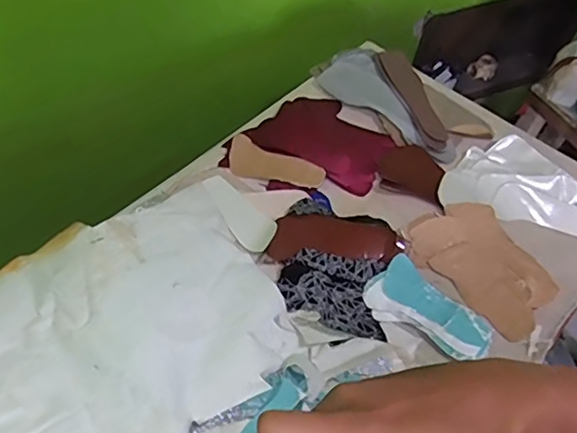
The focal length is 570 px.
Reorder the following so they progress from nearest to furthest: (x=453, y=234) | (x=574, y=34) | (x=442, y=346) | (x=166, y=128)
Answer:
(x=442, y=346) < (x=453, y=234) < (x=166, y=128) < (x=574, y=34)

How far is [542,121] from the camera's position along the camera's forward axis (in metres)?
1.39

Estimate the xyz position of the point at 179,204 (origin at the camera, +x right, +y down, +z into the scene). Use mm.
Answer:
(-174, -20, 907)

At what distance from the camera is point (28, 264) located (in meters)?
0.81

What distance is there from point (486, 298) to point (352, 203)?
0.25 meters

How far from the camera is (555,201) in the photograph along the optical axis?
94.3 centimetres

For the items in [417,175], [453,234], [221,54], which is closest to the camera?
[453,234]

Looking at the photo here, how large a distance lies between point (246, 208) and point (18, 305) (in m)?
0.35

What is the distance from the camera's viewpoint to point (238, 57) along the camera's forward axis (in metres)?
1.45

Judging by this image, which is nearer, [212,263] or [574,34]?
[212,263]

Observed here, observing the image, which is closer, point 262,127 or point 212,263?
point 212,263

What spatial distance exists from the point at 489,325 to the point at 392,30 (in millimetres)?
1007

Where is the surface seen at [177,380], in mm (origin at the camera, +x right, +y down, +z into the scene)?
(-140, 206, 713)

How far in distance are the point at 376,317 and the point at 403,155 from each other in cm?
32.1

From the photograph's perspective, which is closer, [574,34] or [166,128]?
[166,128]

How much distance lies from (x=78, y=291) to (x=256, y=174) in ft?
1.13

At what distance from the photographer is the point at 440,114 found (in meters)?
1.06

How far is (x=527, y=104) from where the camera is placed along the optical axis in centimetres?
140.1

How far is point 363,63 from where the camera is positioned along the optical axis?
110.7 cm

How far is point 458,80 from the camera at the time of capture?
1765 millimetres

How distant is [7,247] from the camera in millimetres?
1427

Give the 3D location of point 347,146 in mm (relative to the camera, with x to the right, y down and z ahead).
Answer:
(105, -126, 1033)

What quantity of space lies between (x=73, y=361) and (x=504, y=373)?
1.906 feet
